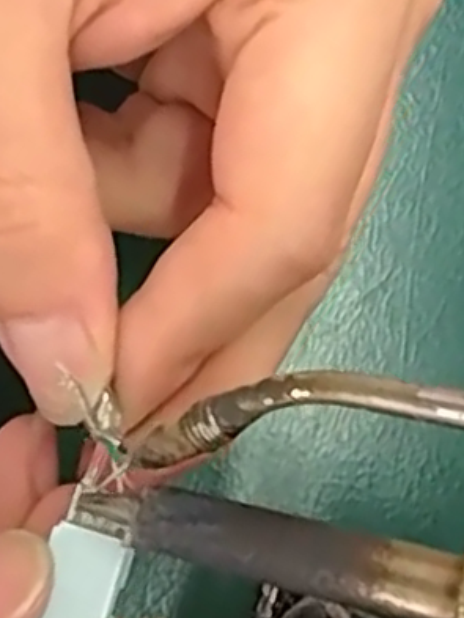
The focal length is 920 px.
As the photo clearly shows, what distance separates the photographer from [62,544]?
12.6 cm

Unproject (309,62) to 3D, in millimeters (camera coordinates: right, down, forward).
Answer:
(10, -31, 113)

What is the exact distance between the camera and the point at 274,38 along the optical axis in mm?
114

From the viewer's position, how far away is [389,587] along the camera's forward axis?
0.322 feet

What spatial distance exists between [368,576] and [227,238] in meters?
0.045

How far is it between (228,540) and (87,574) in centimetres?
2.6

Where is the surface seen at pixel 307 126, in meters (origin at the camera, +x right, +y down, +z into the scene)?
(0.010, -0.023, 0.115)

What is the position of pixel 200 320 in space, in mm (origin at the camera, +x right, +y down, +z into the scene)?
(-4, 1, 125)

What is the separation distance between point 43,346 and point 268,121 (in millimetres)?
45

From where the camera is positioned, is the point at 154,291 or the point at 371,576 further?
the point at 154,291

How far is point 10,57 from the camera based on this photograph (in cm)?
12.0

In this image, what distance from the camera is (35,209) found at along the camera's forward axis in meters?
0.120

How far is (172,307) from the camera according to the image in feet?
0.413

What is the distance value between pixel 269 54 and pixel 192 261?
2.9 cm

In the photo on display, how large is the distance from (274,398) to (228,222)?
25 mm

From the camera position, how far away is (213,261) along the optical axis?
0.121 meters

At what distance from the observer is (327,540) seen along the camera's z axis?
0.103 m

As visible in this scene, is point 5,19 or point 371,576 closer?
point 371,576

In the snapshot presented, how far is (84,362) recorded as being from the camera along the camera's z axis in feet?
0.425

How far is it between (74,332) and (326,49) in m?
0.051
